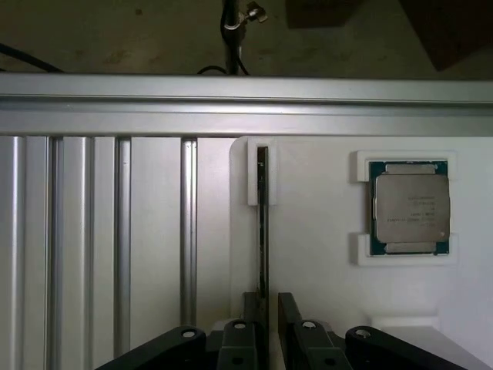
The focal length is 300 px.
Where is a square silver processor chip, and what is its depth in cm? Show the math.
Pixel: (411, 210)
Edge pixels: (374, 207), (449, 207)
Span in pixels = 449 − 374 = 75 px
True span ≈ 4.2 cm
Distance = focal length × true span / span in pixels = 300 × 4.2 / 75 = 16.8 cm
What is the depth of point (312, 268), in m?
0.17
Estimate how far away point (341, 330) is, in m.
0.17
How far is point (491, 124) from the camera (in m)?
0.19
